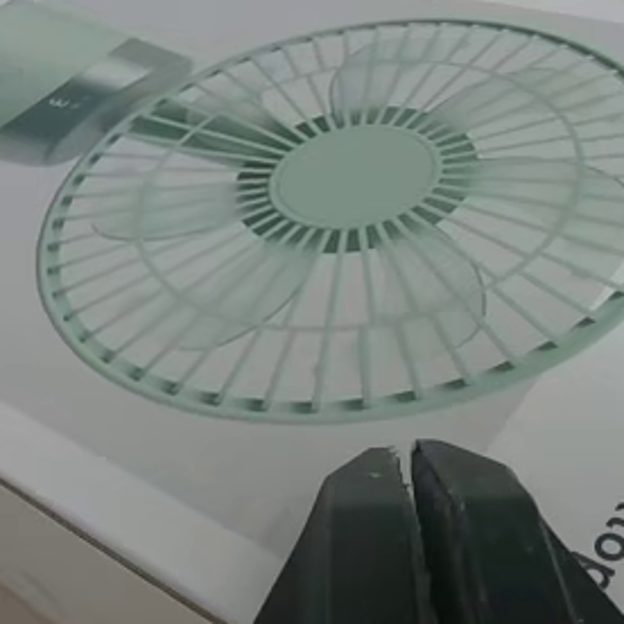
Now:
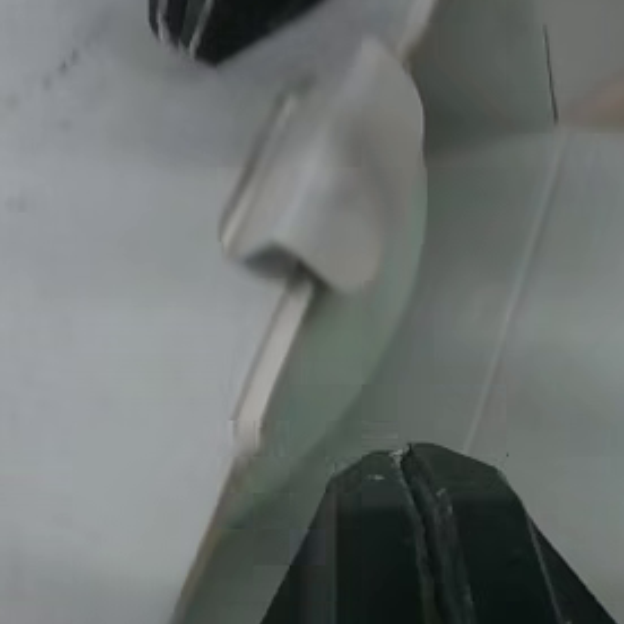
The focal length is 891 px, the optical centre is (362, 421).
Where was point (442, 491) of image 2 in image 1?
on the gripper
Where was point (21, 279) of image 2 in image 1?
[596, 373]
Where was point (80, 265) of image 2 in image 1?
out of view
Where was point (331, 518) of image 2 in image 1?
on the gripper
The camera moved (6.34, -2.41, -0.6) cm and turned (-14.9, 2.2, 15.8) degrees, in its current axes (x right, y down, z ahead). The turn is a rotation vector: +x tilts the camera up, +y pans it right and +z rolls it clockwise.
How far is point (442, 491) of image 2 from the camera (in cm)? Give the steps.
In image 1: it moves with the camera, so can't triangulate
Depth by eye ≈ 8.3 cm
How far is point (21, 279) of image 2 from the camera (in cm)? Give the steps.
In image 1: (596, 373)
Lens distortion: small
Without the rotation = (596, 373) rotated by (14.9, -2.2, -15.8) degrees = (517, 74)
Disparity in x = 517 − 21 = 496 px
Pixels from centre = 517 − 362 = 155 px
Depth = (focal length × move right − pixels from centre × move ahead) ÷ disparity = (891 × 6.34 − 155 × (-0.6)) ÷ 496 = (5648.94 − (-93)) ÷ 496 = 5741.94 ÷ 496 = 11.6 cm
